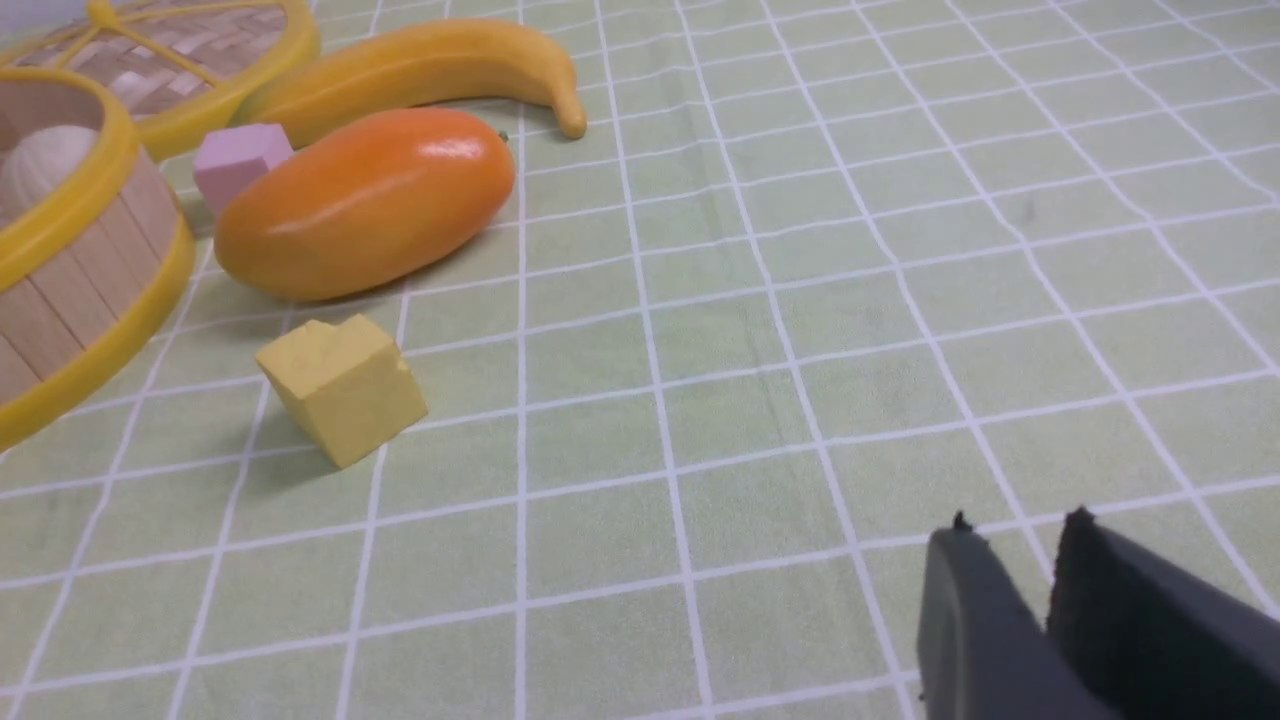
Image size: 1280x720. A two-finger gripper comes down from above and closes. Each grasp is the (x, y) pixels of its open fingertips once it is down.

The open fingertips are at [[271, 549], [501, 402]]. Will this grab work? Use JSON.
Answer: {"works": false, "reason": "misses"}

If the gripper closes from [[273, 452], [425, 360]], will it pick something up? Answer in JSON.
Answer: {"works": true}

